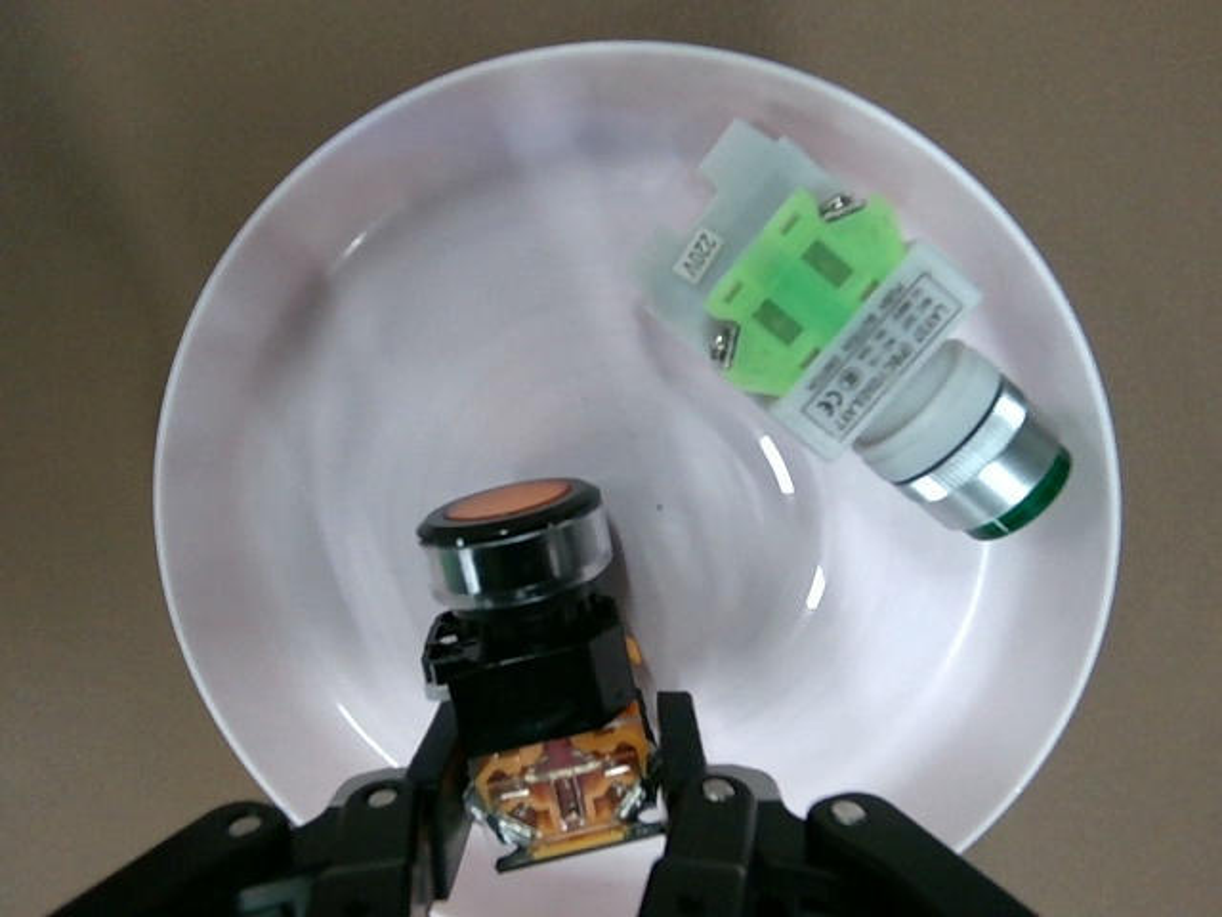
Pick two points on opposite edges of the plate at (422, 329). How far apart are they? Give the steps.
Real size ≈ 17.7 cm
Edge pixels: (164, 418), (1115, 460)
Size in pixels = √((1115 - 164)² + (460 - 418)²) = 952 px
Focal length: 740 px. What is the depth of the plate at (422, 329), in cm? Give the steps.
Distance from the camera = focal length · real size / size in pixels = 740 · 17.7 / 952 = 13.8 cm
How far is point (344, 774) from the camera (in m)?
0.167
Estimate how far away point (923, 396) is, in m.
0.122
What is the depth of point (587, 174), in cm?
13.9
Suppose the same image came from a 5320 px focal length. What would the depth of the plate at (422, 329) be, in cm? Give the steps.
Distance from the camera = focal length · real size / size in pixels = 5320 · 17.7 / 952 = 98.9 cm
